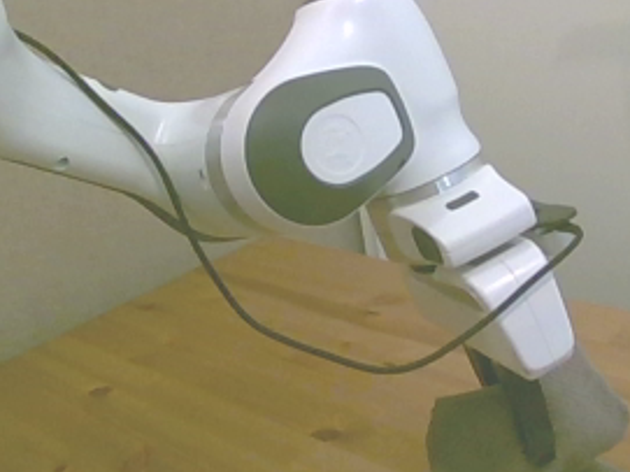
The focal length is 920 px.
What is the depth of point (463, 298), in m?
0.59
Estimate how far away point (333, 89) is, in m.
0.52
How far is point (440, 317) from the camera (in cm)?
66.3
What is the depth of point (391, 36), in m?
0.56
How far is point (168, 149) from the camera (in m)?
0.58
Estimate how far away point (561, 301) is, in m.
0.54
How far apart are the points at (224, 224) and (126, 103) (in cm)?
9.8
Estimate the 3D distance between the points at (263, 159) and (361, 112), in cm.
6.3
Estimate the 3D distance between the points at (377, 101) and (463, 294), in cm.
14.9
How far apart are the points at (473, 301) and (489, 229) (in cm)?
6.7
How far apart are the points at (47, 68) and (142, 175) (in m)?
0.09
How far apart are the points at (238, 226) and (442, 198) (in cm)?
12.7
